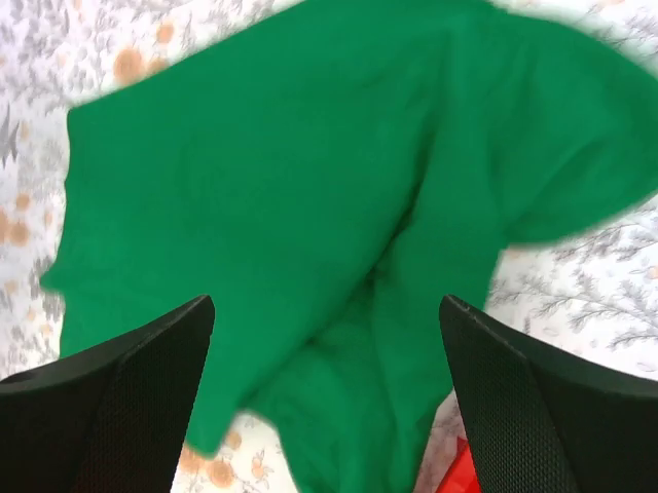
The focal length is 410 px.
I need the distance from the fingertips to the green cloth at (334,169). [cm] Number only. 22.6
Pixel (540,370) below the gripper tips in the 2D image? yes
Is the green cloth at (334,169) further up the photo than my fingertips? yes
